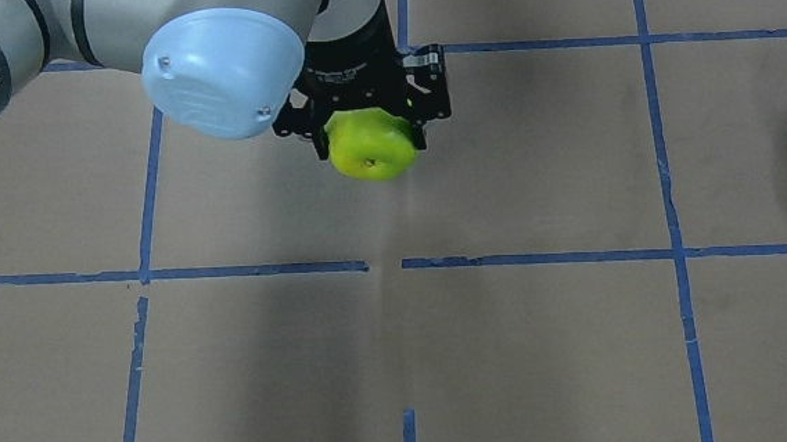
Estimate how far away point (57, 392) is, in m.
0.855
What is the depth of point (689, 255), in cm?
87.0
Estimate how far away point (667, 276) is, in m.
0.865
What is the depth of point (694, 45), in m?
0.962
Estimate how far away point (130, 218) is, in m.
0.920
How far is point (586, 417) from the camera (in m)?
0.820
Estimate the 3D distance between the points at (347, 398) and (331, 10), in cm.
35.3
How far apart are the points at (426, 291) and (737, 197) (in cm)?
30.4
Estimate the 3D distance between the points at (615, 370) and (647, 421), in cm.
5.1
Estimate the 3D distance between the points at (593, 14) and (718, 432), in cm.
44.3
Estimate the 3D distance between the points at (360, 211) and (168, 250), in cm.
18.3
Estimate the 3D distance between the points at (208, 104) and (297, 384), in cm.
37.8
